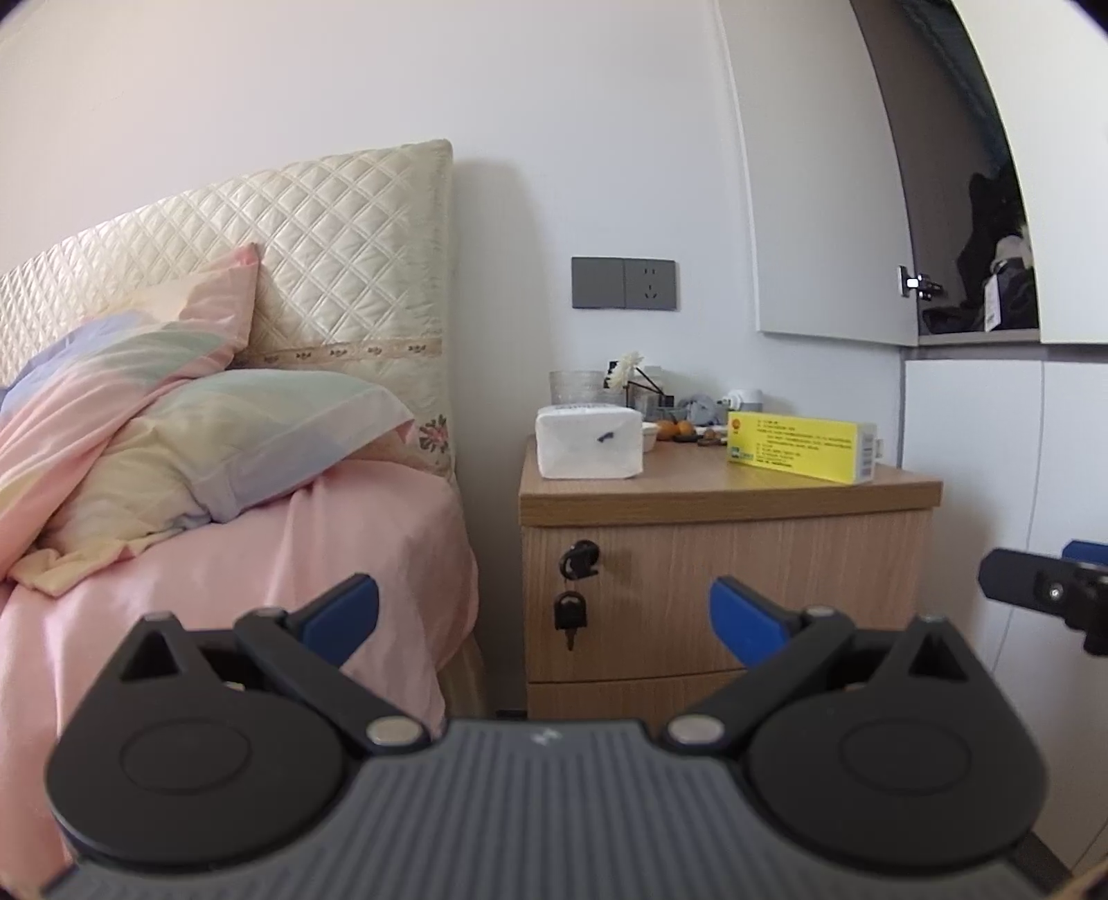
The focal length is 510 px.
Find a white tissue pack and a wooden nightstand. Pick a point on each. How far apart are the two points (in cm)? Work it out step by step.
White tissue pack: at (590, 439), depth ≈ 42.0 cm
Wooden nightstand: at (698, 517), depth ≈ 38.0 cm
Gap in the image plane ≈ 10.1 cm
Depth gap = 42.0 - 38.0 = 4.0 cm
Distance = √(gap in the image plane² + depth gap²) = √(10.1² + 4.0²) = 10.9 cm
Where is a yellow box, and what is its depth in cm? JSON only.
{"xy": [821, 448], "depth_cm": 40.5}
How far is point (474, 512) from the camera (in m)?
0.84
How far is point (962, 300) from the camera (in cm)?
73.7
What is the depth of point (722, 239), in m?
0.78
